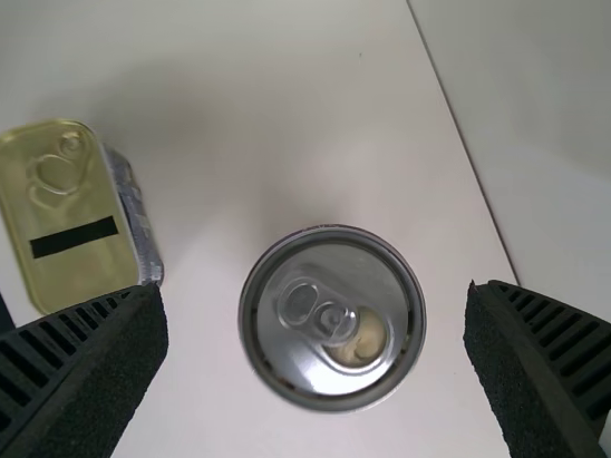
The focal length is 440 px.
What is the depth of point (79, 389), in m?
0.076
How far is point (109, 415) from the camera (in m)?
0.086
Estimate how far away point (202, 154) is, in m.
0.270
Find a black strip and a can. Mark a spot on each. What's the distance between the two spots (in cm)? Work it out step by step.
Black strip: pixel (58, 242), depth ≈ 21.8 cm
Can: pixel (68, 194), depth ≈ 21.9 cm
Gap in the image plane ≈ 2.5 cm
Depth gap = 21.9 − 21.8 = 0.1 cm
Total distance = √(gap in the image plane² + depth gap²) = √(2.5² + 0.1²) = 2.5 cm
